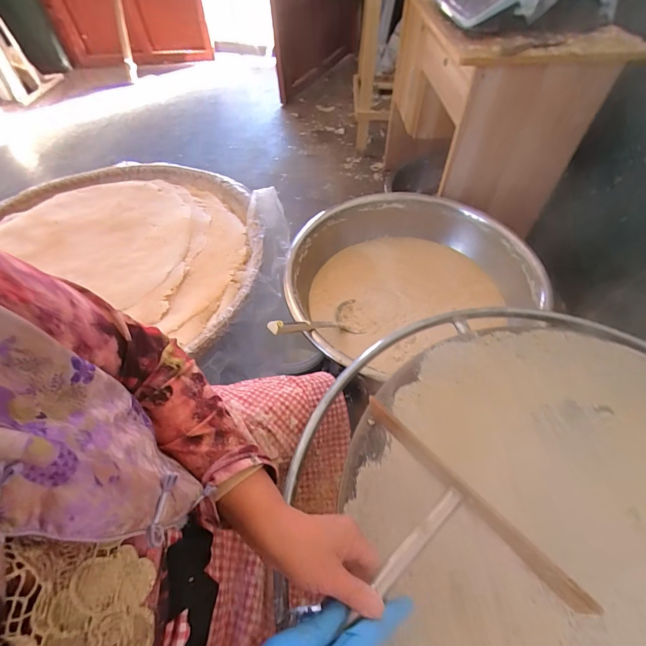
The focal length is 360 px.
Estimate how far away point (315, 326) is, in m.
0.769
